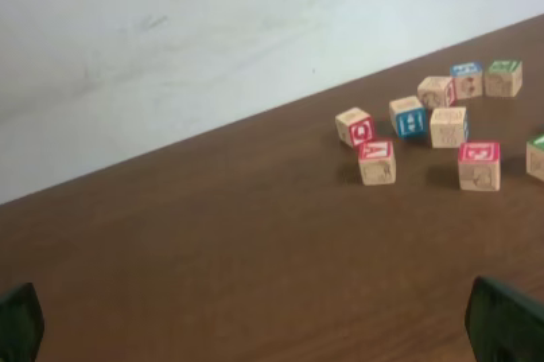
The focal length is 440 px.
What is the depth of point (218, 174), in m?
0.527
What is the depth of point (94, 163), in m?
0.635
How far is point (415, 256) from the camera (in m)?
0.336
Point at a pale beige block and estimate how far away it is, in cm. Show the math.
Position in the image: (449, 121)
Edges: (448, 108), (448, 147)
Size in the image = 147 - 108 = 39 px
Actual size ~ 3.9 cm
Distance = focal length * actual size / size in the image = 440 * 3.9 / 39 = 44.0 cm
